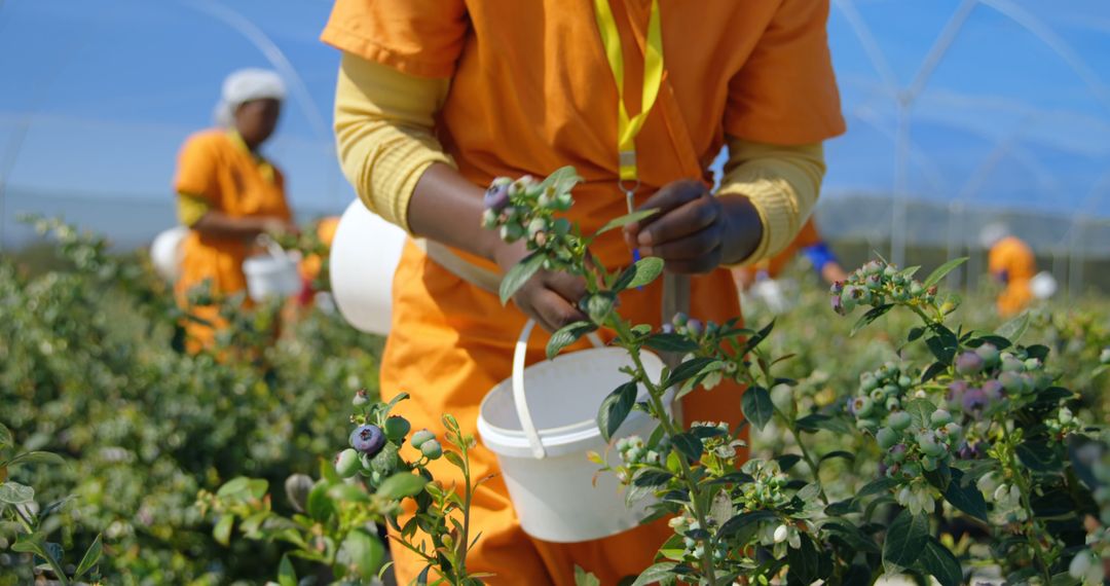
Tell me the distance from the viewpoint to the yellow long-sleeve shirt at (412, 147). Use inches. Looks like 76.6 in.
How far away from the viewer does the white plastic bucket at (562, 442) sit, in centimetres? Depth: 169.9 cm.
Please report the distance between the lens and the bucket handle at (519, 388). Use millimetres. Estimated at 1719 mm.
